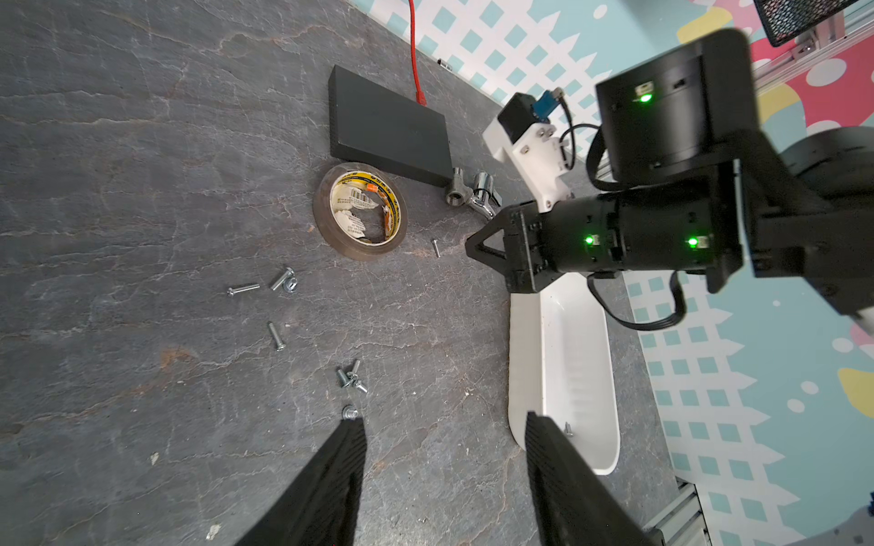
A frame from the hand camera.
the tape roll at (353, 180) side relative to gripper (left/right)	Left
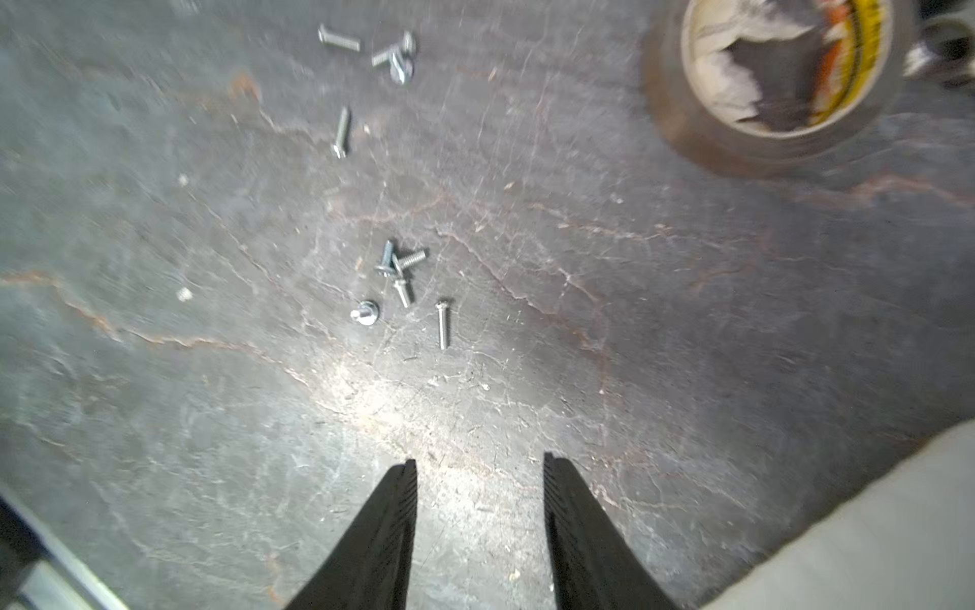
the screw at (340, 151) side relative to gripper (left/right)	Left
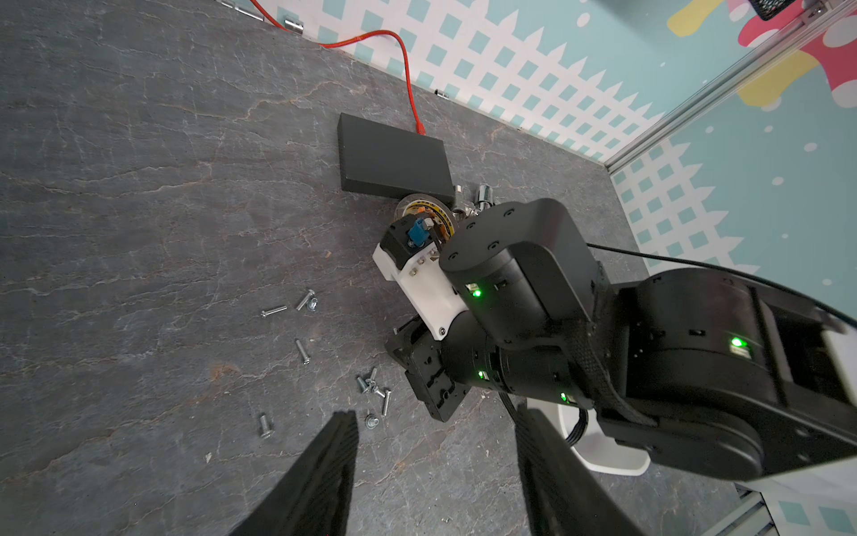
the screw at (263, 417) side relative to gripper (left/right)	Left
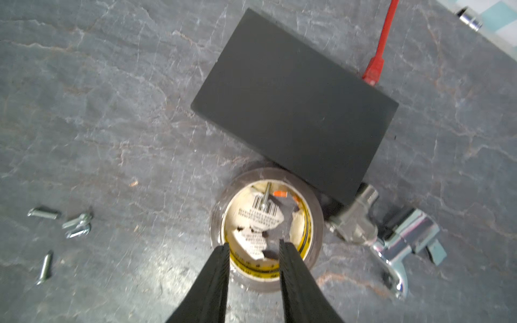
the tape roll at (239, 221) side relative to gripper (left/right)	Left
